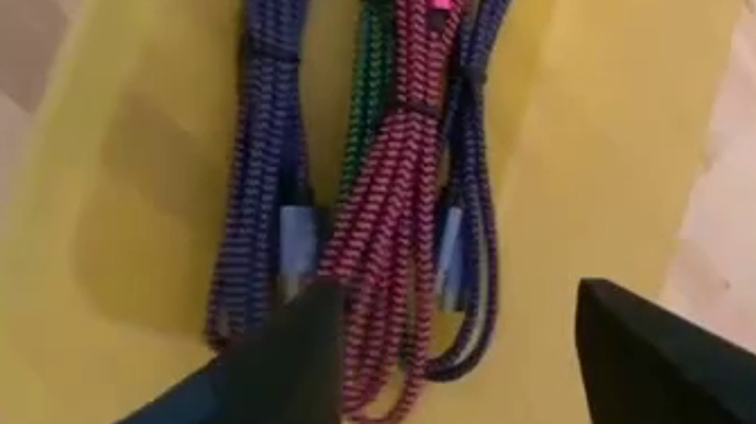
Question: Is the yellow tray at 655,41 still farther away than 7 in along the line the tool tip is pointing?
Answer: no

